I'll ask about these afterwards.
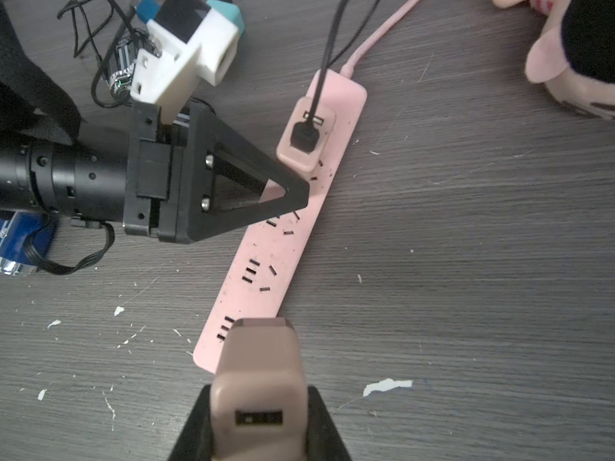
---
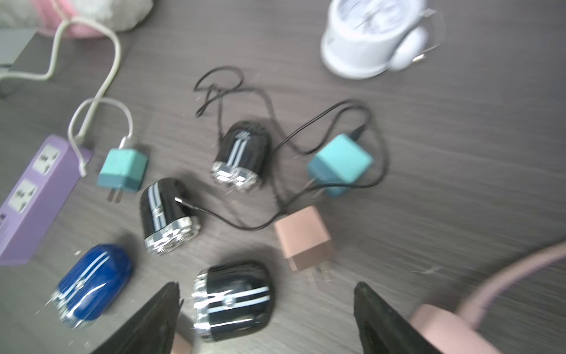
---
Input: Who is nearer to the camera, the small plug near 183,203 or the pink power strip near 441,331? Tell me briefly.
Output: Pretty sure it's the pink power strip.
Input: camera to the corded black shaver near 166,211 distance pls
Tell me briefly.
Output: 7.9 inches, roughly.
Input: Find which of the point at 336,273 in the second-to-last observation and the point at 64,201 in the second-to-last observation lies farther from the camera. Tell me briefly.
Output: It's the point at 336,273 in the second-to-last observation.
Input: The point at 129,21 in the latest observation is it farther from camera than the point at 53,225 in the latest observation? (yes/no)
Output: Yes
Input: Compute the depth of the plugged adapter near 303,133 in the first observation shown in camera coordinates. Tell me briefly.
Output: 7.6 inches.
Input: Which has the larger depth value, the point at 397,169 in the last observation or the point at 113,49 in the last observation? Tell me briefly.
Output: The point at 113,49 in the last observation.
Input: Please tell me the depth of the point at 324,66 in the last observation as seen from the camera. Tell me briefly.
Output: The point at 324,66 in the last observation sits about 9.9 inches away.
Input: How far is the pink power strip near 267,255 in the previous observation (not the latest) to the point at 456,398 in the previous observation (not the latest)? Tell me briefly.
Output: ~6.0 inches
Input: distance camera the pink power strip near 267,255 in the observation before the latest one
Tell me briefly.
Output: The depth is 8.2 inches.
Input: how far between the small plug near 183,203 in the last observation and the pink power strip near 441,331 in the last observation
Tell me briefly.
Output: Looks like 9.2 inches.
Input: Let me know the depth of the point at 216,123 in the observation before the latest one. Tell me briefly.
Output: Roughly 5.7 inches.
